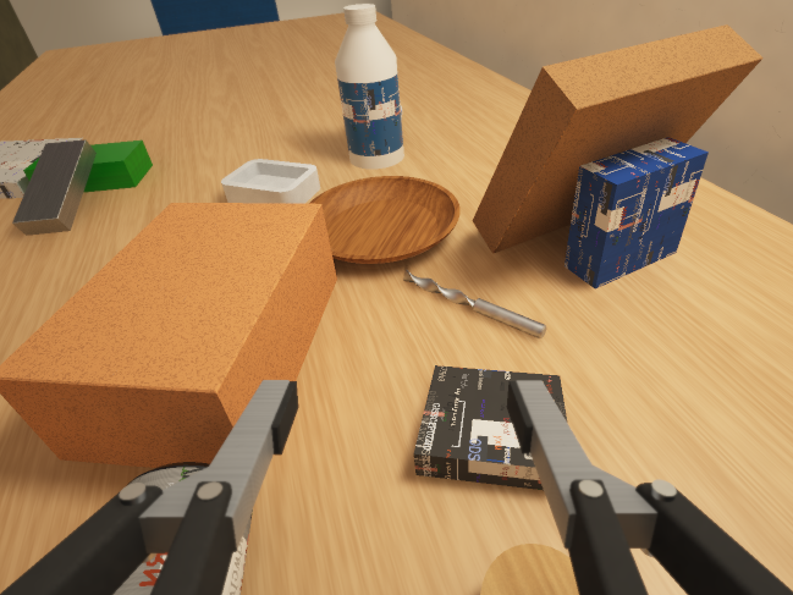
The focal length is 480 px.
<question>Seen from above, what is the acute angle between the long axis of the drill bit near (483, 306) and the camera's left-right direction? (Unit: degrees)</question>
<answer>38</answer>
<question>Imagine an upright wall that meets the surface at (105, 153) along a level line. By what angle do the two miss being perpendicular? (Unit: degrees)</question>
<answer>0</answer>
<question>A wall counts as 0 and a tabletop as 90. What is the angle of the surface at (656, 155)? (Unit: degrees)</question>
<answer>90</answer>
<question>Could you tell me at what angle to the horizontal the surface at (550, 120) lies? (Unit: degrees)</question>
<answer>90</answer>
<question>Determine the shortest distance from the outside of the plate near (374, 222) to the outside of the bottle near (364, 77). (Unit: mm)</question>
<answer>58</answer>
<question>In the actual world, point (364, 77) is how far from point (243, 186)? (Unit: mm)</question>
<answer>156</answer>
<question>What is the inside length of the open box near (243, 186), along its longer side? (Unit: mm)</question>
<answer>66</answer>
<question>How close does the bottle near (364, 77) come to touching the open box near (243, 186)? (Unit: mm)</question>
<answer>53</answer>
